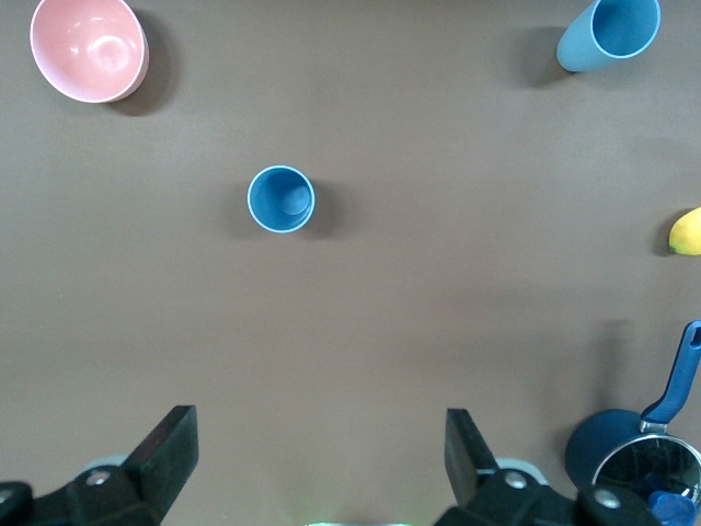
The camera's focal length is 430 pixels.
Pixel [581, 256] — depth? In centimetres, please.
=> 62.1 cm.
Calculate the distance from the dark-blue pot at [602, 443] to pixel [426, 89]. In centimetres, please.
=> 56.9 cm.
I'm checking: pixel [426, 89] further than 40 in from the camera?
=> Nope.
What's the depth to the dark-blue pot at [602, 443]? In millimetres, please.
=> 616 mm.
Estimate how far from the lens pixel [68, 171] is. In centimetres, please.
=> 58.9 cm.
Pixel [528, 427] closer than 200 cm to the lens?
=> Yep.
